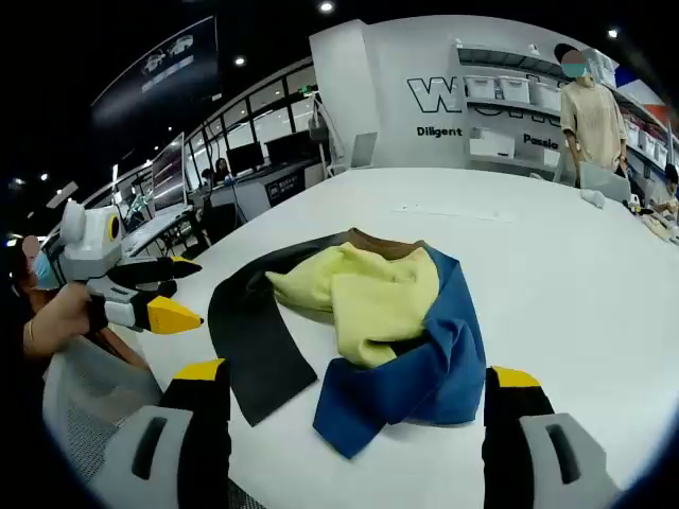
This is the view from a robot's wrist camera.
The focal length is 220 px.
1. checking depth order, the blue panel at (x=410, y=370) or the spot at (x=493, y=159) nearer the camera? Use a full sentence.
From the camera's viewpoint, the closer of the blue panel at (x=410, y=370) and the spot at (x=493, y=159) is the blue panel at (x=410, y=370).
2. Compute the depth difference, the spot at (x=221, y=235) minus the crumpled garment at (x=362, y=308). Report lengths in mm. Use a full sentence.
The spot at (x=221, y=235) is more remote from the camera than the crumpled garment at (x=362, y=308) by 2157 millimetres.
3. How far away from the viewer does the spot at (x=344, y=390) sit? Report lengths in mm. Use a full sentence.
The spot at (x=344, y=390) has a depth from the camera of 175 millimetres.
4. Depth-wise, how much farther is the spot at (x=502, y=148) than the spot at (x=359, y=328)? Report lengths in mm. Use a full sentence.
The spot at (x=502, y=148) is more remote from the camera than the spot at (x=359, y=328) by 1378 millimetres.
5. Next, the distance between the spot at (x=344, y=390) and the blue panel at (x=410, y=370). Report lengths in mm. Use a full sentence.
From the spot at (x=344, y=390) to the blue panel at (x=410, y=370) it is 72 millimetres.
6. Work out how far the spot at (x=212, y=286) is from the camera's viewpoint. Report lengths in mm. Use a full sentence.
The spot at (x=212, y=286) is at a depth of 376 millimetres.
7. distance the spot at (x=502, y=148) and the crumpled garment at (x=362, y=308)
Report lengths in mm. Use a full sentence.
The estimated distance from the crumpled garment at (x=362, y=308) to the spot at (x=502, y=148) is 2263 millimetres.
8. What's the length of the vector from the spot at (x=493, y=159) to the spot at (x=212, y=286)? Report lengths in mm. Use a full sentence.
The spot at (x=493, y=159) and the spot at (x=212, y=286) sit about 2136 millimetres from each other.
